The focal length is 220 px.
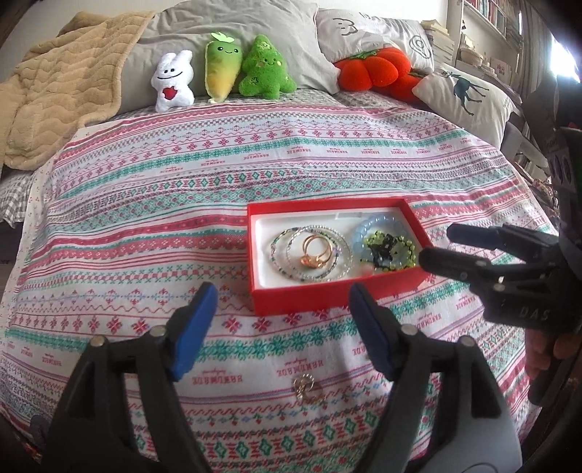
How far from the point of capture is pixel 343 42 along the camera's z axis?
0.639m

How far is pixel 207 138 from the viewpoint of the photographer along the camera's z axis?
1.196 ft

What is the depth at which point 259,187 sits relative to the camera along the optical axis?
290mm

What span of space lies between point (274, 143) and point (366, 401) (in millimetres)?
385

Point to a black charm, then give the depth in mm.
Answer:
[387, 249], 196 mm

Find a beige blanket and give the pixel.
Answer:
[58, 98]

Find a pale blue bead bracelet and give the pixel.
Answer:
(378, 222)

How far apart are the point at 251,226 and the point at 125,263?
15.3cm

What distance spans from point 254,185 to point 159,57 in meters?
0.580

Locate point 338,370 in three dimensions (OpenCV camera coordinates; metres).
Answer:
(0.049, 0.122, 0.161)

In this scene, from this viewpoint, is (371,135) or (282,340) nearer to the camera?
(282,340)

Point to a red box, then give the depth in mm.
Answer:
(291, 304), 182 mm

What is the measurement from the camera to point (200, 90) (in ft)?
1.671

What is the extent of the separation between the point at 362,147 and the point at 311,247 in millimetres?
281

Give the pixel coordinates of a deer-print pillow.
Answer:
[469, 94]

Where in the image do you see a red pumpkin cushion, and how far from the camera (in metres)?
(374,69), 0.599 metres

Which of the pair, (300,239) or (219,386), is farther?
(300,239)

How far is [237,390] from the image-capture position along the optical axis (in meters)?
0.142

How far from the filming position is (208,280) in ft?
0.670

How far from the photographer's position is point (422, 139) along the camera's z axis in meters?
0.413

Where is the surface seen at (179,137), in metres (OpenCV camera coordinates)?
(-0.190, -0.170, 0.358)

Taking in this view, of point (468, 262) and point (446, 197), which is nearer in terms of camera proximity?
point (468, 262)

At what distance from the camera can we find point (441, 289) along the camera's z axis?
210 mm
